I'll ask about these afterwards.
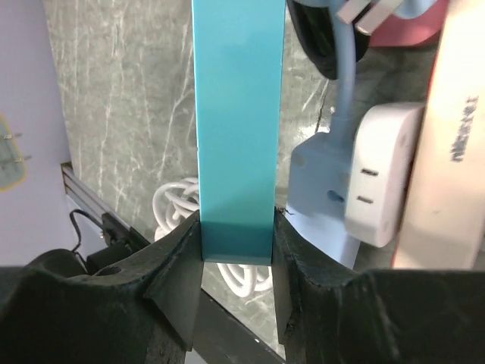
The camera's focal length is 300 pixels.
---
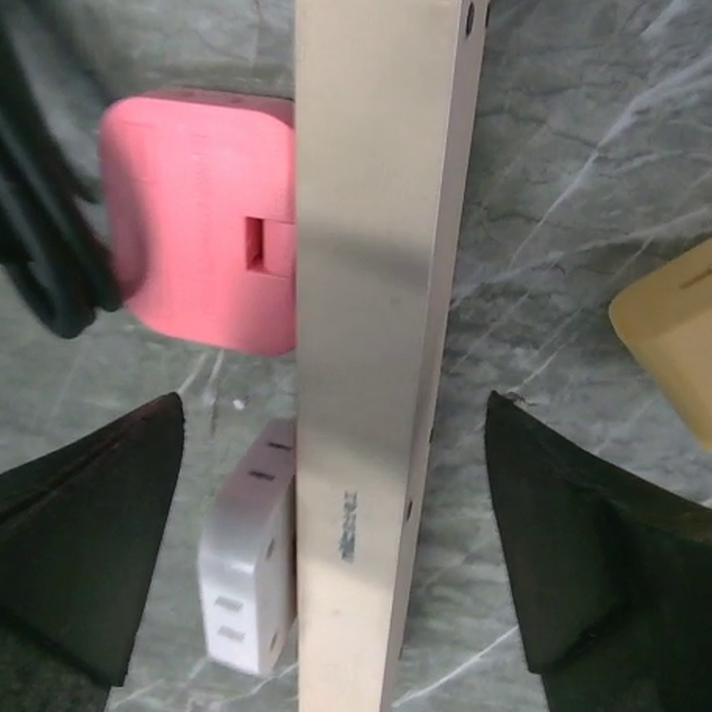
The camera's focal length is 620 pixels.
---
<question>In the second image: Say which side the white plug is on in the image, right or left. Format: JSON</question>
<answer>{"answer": "left"}</answer>
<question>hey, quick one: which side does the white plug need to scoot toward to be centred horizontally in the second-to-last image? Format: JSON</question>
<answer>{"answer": "left"}</answer>
